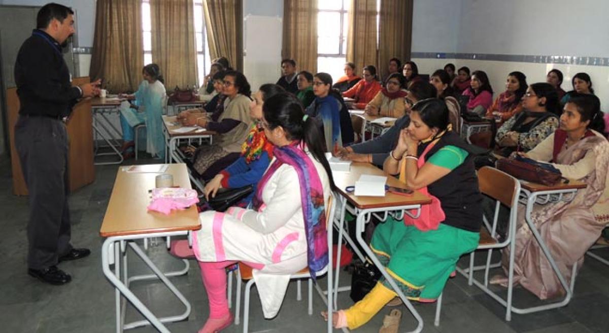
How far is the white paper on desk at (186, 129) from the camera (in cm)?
440.2
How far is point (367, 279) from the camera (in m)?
2.871
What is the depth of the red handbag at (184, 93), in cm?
650.8
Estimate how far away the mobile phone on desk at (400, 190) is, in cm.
246.1
